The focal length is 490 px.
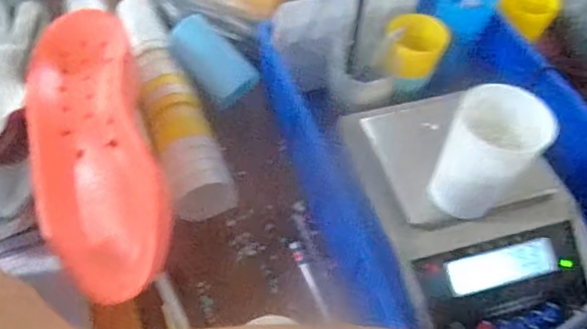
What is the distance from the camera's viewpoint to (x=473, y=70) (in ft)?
1.860

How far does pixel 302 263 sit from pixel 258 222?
6.6cm

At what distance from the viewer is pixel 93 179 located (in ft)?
1.454

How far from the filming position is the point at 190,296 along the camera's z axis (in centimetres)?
45.1

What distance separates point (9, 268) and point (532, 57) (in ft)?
1.877

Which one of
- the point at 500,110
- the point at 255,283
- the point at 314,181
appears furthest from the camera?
the point at 314,181

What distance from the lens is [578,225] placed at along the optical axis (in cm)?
45.3

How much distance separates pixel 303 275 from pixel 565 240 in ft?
0.763

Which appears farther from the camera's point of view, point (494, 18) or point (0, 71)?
point (494, 18)

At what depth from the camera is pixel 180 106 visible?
0.528 meters

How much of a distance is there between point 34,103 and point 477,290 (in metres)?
0.441

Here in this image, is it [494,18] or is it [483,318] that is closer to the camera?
[483,318]

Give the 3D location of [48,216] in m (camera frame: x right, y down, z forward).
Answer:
(-0.221, 0.048, 0.432)

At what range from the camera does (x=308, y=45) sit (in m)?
0.544

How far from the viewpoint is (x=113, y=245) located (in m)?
0.416

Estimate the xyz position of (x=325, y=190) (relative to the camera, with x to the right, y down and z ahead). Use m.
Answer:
(0.033, 0.027, 0.520)

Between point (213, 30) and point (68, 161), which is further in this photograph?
point (213, 30)

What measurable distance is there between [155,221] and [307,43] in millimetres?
263

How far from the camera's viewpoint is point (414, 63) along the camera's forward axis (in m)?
0.537

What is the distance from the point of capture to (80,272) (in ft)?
1.335

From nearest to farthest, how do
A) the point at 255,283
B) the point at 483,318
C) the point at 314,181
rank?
1. the point at 483,318
2. the point at 255,283
3. the point at 314,181

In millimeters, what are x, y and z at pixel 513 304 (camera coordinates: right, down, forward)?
(186, 119, 435)

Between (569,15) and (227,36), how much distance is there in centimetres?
40.3
